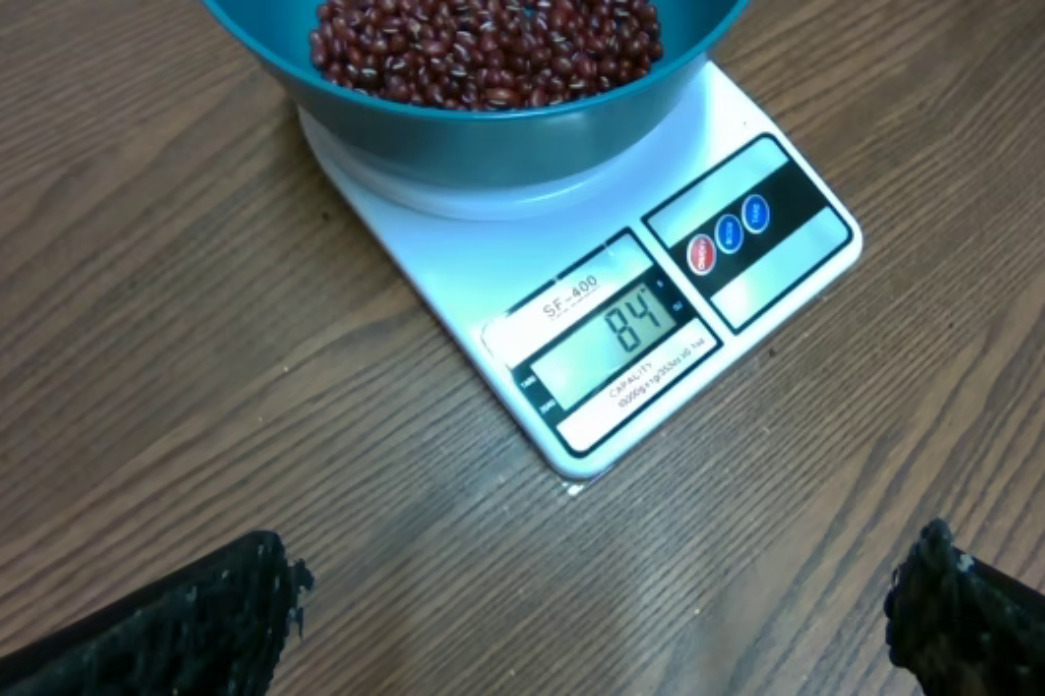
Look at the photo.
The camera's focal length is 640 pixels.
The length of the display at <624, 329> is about 0.051 metres.
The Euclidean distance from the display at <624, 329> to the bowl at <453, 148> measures 0.088 metres.
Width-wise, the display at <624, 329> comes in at 0.021 metres.
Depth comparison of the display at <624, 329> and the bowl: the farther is the display.
